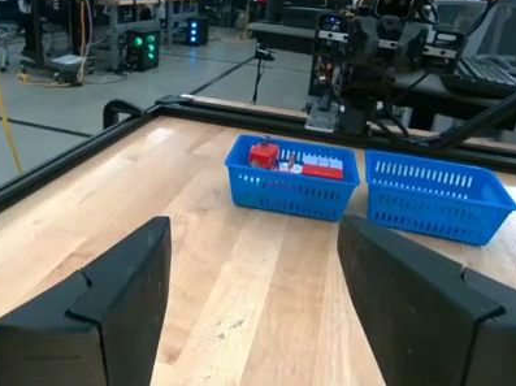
### Could you tell me whether the blue basket at (x=437, y=198) would fit into a gap 300 mm wide? Yes or no?
yes

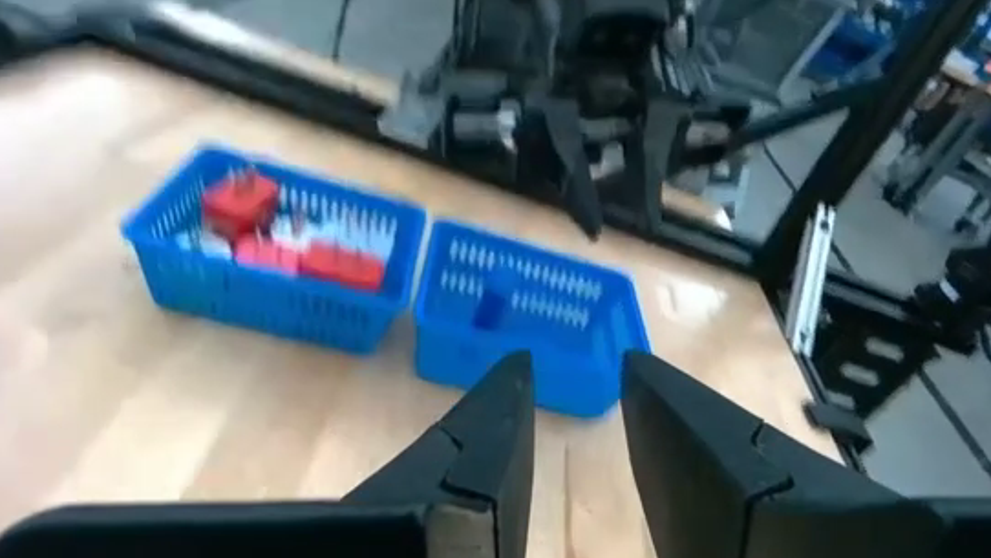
### Could you tell me whether the blue tray at (x=302, y=308) would fit into a gap 300 mm wide? Yes or no?
yes

